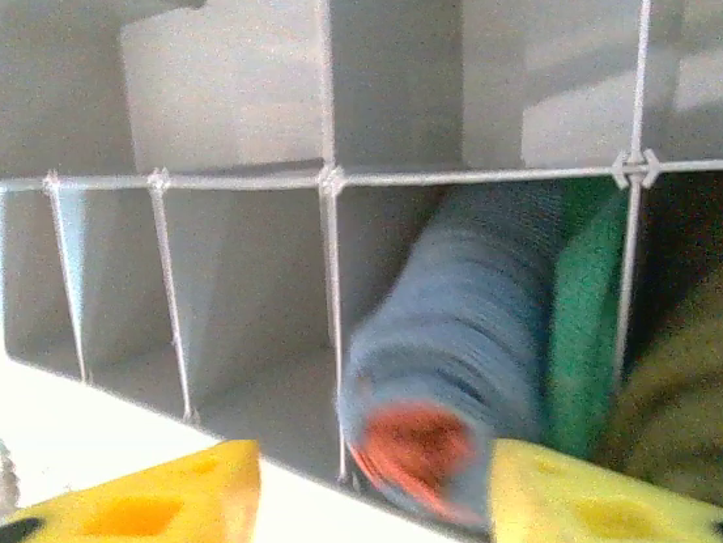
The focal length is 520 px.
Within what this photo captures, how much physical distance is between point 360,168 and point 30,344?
190 mm

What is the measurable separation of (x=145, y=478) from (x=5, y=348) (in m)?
0.197

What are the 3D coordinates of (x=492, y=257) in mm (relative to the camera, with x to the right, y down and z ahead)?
(29, -3, 112)

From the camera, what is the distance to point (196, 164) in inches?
9.85

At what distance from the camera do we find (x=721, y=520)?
0.205ft

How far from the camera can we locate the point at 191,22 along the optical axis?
9.12 inches

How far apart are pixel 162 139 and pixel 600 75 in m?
0.202

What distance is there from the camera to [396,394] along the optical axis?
0.103 metres

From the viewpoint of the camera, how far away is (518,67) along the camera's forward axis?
16.2 cm

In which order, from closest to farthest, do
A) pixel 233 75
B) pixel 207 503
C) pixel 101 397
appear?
pixel 207 503 → pixel 101 397 → pixel 233 75

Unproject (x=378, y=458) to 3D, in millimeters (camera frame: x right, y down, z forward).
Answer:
(4, 41, 110)

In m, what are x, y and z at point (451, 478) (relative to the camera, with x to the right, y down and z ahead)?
(0.019, 0.042, 0.104)

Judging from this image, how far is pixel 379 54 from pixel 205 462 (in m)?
0.104

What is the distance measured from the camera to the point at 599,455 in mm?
90

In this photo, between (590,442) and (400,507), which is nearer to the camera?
(590,442)

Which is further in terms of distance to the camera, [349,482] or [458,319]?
[349,482]

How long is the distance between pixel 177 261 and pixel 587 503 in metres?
0.127

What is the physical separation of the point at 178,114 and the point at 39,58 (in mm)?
60

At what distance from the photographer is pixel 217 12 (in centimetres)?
22.2

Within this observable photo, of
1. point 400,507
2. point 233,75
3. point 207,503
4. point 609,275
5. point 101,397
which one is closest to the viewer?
point 207,503

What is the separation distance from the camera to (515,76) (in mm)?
163

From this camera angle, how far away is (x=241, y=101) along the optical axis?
22.6 centimetres
